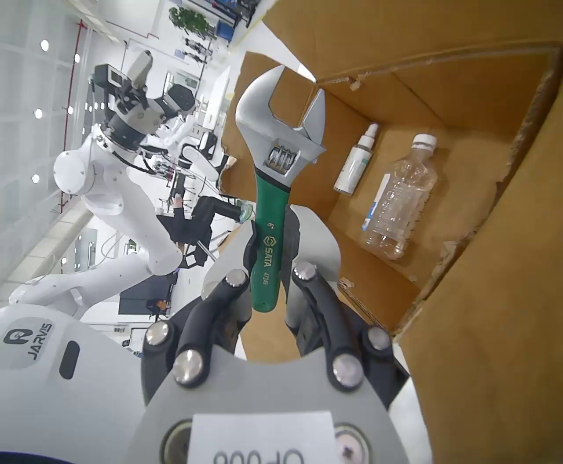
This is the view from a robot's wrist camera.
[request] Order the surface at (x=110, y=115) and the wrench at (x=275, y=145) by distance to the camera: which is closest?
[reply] wrench at (x=275, y=145)
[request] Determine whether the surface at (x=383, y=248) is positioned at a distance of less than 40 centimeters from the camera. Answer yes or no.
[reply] yes
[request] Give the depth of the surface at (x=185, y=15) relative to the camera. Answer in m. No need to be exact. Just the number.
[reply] 4.41
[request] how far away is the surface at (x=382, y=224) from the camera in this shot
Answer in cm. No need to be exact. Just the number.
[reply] 30
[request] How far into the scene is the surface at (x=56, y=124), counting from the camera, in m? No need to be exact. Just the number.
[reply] 4.19
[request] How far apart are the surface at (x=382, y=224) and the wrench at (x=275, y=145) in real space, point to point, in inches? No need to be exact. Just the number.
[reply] 10
